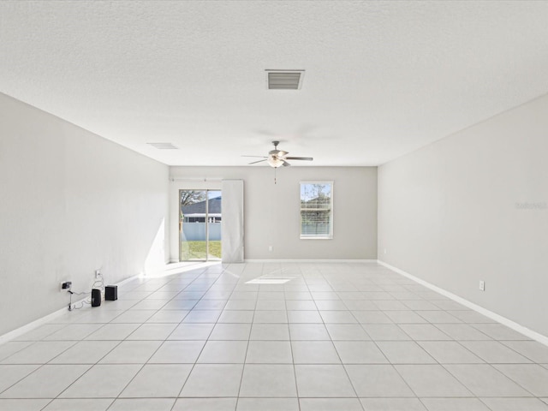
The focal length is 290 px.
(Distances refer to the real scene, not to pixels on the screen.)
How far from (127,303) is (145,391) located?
2509 mm

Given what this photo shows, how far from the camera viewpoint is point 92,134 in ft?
15.0

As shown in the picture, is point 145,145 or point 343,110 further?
point 145,145

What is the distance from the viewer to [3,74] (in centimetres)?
258

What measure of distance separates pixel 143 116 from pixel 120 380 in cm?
294

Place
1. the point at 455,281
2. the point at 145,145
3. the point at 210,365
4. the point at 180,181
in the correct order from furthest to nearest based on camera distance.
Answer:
the point at 180,181
the point at 145,145
the point at 455,281
the point at 210,365

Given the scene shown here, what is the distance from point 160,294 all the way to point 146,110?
118 inches

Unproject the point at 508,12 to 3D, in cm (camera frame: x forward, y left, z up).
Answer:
(178, -143, 118)

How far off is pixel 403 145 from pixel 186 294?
4728 millimetres

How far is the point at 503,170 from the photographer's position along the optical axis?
142 inches

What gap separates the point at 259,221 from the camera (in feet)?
26.2

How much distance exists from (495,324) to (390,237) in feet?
11.8

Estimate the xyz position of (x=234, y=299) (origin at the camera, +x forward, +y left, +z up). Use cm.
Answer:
(468, 64, -150)

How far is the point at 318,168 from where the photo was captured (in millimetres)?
7992

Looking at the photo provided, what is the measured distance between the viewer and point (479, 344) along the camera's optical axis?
3080 millimetres

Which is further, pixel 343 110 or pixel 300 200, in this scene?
pixel 300 200

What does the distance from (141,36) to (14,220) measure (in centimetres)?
260

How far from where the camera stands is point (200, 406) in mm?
2121

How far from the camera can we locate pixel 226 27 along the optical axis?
1910mm

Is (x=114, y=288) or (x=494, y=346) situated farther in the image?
(x=114, y=288)

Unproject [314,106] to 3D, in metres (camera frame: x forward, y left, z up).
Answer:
(3.38, -0.47, 1.14)

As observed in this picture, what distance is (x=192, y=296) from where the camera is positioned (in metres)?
4.82

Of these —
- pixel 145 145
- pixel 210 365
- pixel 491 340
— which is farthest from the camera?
pixel 145 145
